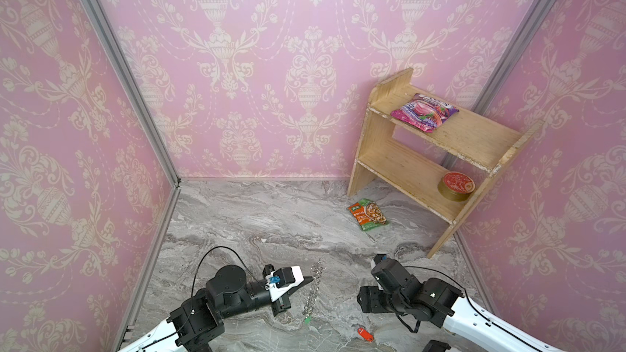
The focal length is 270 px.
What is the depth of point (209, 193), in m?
1.189
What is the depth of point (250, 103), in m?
0.993
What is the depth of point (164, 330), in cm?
48.9
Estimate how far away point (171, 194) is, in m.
1.255
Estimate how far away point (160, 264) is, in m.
0.973
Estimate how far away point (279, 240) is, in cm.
103.4
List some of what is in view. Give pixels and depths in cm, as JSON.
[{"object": "wooden shelf", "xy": [437, 156], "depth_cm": 117.5}, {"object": "pink snack bag", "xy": [426, 113], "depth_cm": 76.1}, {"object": "green orange snack packet", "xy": [366, 213], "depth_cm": 110.3}, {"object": "red round tin", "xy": [455, 187], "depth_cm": 86.3}]
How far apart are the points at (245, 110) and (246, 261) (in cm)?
55.4
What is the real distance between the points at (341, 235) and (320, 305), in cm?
28.1
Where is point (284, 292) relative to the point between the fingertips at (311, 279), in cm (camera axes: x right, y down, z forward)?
-5.9, 0.2, -9.3
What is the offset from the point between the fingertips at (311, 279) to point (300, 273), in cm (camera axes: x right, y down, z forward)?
-2.8, -3.8, -10.1
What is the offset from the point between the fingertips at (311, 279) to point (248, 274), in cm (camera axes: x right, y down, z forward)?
-12.4, -4.2, -12.0
